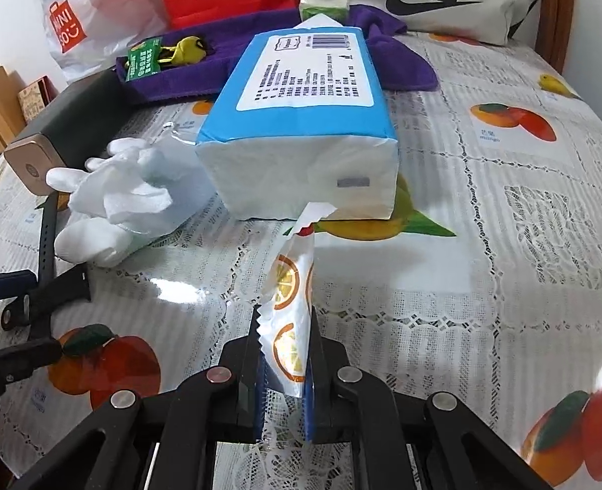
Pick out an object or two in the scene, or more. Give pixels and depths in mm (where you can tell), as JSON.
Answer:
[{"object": "purple towel", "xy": [237, 55]}, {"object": "blue tissue pack", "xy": [302, 136], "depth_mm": 118}, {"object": "small snack packet", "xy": [292, 296], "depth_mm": 90}, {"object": "straps", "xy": [49, 256], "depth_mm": 167}]

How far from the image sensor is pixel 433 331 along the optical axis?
12.1 centimetres

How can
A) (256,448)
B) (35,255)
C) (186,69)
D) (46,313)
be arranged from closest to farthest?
(256,448) < (46,313) < (35,255) < (186,69)

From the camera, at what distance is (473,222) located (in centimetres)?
15.0

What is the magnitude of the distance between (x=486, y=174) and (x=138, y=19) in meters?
0.56

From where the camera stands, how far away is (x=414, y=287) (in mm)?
133

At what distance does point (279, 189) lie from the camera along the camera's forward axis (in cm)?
14.4

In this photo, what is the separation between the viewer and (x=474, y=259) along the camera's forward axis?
0.14 meters

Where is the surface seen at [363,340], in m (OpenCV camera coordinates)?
(0.026, 0.040, 0.123)

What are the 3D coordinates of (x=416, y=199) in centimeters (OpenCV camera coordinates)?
(6.5, -2.5, 16.4)

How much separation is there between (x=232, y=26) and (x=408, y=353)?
46.1cm

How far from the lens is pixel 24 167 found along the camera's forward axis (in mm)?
189

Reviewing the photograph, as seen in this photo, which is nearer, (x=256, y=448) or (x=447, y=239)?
(x=256, y=448)

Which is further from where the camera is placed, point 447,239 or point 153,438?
point 447,239

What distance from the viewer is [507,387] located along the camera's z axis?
100 mm

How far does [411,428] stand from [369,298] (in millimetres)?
71

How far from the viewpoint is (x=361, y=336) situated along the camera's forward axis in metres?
0.12

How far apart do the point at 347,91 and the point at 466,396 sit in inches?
5.71
